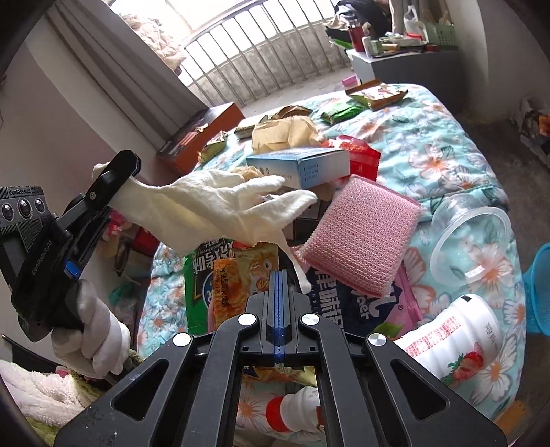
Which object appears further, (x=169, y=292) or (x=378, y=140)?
(x=169, y=292)

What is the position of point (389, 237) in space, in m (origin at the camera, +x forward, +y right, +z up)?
(0.166, 0.093, -0.010)

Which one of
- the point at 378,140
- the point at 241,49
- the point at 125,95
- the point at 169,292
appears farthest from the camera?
the point at 241,49

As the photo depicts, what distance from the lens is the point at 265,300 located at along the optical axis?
9.7cm

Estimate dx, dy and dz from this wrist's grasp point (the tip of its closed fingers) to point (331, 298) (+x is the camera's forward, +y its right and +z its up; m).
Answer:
(0.052, 0.044, -0.029)

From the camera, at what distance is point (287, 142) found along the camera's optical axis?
30.4cm

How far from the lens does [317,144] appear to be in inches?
12.36

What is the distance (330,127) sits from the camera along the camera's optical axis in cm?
35.6

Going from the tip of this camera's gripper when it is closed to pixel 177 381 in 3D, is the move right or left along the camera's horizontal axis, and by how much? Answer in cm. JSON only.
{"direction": "left", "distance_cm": 3.2}

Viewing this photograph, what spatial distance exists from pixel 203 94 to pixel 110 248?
6.144ft

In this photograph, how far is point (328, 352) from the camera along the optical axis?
61mm

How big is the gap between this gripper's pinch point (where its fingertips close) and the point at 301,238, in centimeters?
10.6

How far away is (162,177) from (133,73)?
30.66 inches

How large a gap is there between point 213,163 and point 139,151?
1006mm

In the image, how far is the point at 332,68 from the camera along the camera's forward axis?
5.660ft

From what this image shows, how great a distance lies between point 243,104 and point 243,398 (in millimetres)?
2516

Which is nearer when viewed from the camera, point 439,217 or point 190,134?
point 439,217

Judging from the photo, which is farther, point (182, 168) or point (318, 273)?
point (182, 168)

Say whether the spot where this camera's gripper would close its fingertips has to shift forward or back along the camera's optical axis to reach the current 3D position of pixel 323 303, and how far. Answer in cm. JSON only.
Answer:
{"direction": "forward", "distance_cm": 5.2}

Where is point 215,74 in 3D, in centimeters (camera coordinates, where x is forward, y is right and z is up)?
(174.2, -71.0, 161.7)

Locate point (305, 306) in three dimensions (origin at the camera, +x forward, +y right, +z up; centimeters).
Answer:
(9.3, 1.1, -3.7)

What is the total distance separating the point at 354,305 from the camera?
0.17 m

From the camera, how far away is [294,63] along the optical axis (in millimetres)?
1697

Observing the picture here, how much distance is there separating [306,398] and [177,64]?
2186 millimetres

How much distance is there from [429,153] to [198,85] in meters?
2.44

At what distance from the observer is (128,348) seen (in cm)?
12.7

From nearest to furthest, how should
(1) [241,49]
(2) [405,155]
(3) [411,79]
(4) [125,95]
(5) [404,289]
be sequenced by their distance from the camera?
(5) [404,289], (2) [405,155], (3) [411,79], (4) [125,95], (1) [241,49]
